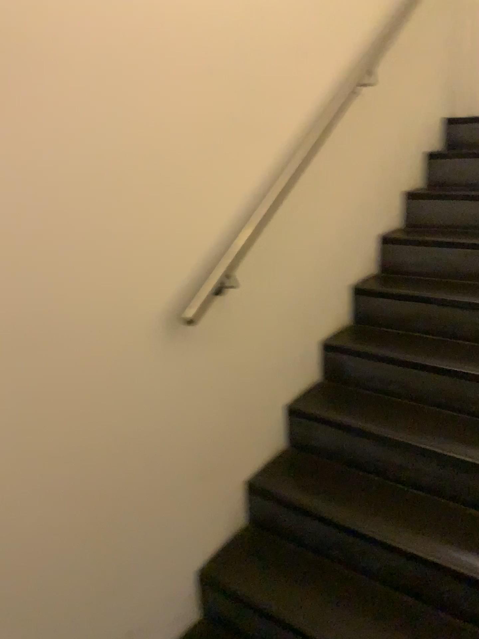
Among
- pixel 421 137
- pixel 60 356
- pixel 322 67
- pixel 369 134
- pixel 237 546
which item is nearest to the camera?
pixel 60 356

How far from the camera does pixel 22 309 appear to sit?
3.49 feet

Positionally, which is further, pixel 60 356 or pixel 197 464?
pixel 197 464

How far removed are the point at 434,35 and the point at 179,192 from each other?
209cm

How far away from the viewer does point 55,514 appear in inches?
47.2

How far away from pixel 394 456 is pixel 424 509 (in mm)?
181

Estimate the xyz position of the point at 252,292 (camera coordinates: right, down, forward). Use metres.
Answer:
(0.04, -0.07, 1.71)

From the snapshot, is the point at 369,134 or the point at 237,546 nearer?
the point at 237,546

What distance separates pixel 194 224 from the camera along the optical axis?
1.44m

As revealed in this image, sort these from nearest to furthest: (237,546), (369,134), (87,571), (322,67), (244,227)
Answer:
(87,571), (244,227), (237,546), (322,67), (369,134)

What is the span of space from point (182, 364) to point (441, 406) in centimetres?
97

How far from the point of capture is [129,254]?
1271 mm

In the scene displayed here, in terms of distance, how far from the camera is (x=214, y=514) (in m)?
1.72

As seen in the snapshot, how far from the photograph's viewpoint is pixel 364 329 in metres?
2.21

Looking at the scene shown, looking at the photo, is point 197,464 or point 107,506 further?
point 197,464

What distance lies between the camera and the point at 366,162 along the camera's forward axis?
89.5 inches

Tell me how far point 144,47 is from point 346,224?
1.21 metres

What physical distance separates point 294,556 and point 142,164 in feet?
4.17

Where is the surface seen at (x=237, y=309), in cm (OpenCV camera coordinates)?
(0, -1, 166)

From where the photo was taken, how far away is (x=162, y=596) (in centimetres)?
156

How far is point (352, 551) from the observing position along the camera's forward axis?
1598 mm

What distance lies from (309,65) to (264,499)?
1461 mm

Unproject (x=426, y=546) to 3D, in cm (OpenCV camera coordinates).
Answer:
(53, 66, 149)
